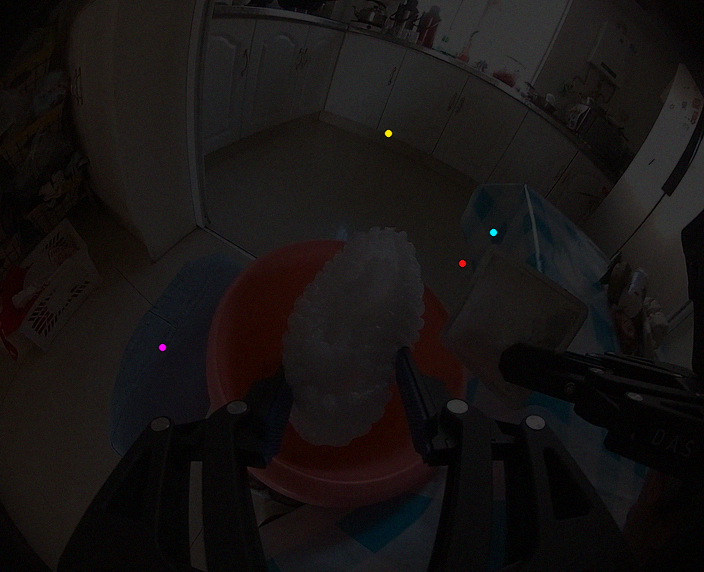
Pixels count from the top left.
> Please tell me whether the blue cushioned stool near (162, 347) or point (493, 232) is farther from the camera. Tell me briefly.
Looks like point (493, 232).
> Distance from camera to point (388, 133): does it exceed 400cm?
No.
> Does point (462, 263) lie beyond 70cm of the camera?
Yes.
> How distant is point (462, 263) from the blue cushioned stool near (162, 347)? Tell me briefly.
approx 119.3cm
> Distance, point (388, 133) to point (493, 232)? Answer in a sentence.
The distance is about 147.4cm.
